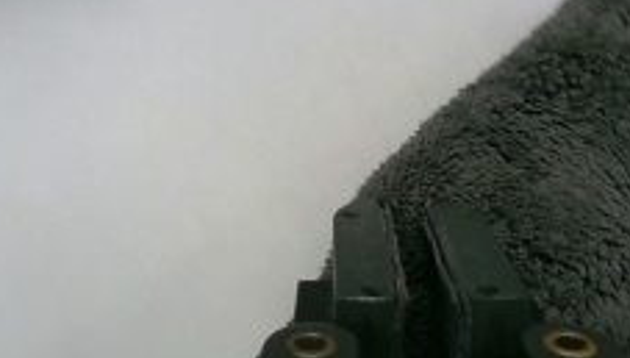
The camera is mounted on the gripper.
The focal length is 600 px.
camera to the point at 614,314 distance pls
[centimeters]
10.1cm
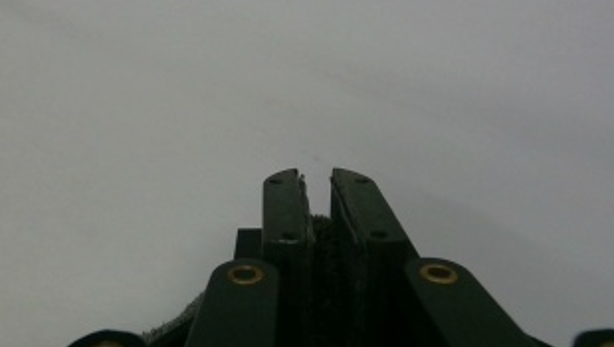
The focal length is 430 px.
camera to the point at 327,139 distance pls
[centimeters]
15.8cm
